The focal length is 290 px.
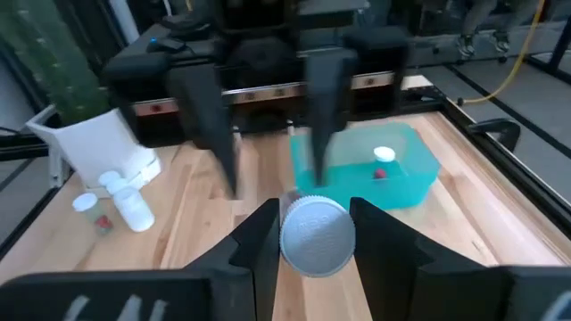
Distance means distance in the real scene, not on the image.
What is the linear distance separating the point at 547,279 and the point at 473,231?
37.6 cm

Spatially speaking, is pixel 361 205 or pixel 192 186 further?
pixel 192 186

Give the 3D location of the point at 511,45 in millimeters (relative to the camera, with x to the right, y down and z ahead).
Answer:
(2058, -1074, 2664)

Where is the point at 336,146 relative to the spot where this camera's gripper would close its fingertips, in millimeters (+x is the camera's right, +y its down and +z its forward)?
(59, -40, 334)

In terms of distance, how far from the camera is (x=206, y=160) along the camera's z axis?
0.514m

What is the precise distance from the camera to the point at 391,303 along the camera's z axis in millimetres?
70

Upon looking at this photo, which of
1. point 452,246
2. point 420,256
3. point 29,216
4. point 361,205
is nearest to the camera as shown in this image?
point 420,256

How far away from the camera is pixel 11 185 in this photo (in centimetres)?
50.2

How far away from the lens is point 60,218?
426 mm

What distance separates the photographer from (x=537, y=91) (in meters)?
2.283

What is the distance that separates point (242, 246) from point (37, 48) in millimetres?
437

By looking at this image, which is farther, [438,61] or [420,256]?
[438,61]

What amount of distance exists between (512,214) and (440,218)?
0.297 ft

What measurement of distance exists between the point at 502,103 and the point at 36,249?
2705 mm

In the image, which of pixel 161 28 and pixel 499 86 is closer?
pixel 161 28

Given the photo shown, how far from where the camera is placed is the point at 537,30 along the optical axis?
9.486ft

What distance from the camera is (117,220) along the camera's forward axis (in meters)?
0.414

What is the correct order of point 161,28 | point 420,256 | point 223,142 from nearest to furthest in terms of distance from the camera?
point 420,256
point 223,142
point 161,28

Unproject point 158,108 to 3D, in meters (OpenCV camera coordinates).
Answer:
(-0.083, -0.033, 0.179)

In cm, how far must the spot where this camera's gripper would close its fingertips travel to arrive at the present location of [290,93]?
8.8

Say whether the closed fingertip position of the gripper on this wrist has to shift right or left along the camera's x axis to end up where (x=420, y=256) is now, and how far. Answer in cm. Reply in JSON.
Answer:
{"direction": "right", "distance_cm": 1.8}

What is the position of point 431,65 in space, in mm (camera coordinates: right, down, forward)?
(1416, -963, 2898)

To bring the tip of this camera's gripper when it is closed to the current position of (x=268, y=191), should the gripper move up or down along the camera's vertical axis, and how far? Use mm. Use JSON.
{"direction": "down", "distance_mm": 28}

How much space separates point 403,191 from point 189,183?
0.324m

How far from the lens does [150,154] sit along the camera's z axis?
0.474 metres

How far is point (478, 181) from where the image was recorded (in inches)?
16.31

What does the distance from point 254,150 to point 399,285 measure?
47.2 centimetres
